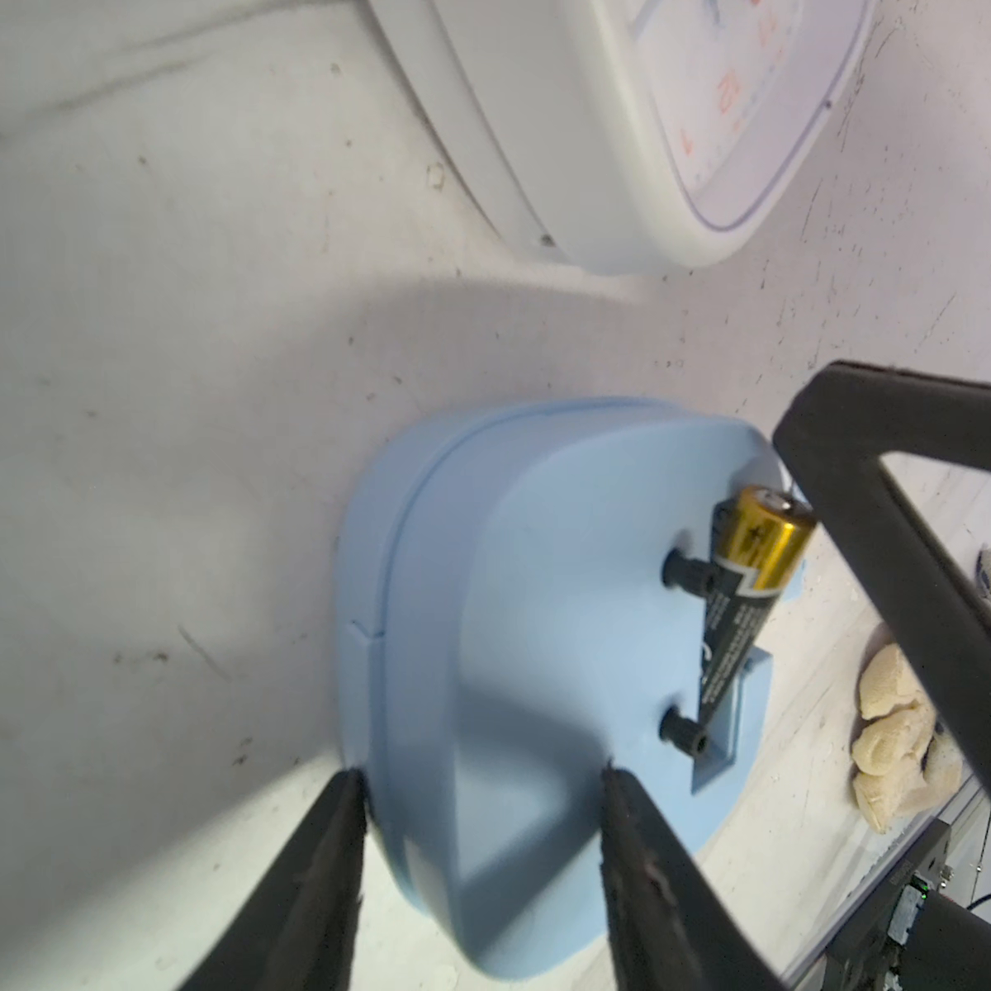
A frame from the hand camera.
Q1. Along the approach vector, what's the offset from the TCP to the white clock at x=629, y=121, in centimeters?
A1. 2.4 cm

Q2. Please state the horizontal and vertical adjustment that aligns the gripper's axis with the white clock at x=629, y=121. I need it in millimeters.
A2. Right: 19 mm; up: 95 mm

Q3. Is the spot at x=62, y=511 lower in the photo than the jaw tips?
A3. No

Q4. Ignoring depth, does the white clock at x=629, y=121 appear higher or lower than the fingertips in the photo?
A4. Higher

